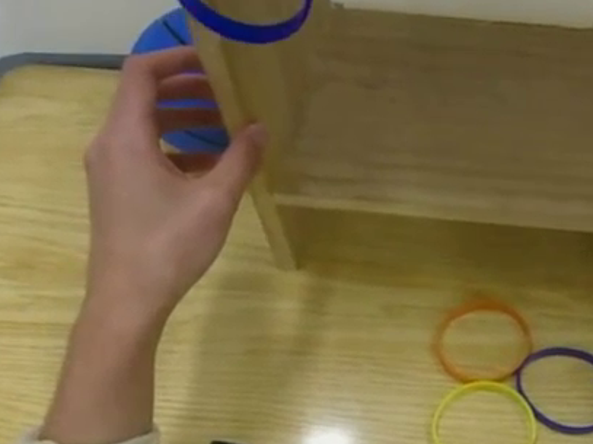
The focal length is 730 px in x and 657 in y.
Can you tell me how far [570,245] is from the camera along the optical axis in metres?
0.531

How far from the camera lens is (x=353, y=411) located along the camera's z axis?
476mm

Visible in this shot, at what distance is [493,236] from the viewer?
1.793 feet

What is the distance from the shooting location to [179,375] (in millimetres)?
518

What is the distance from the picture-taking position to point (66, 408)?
355 mm

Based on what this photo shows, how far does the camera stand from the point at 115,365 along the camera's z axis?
350 millimetres

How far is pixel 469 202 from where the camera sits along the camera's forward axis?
44.5cm
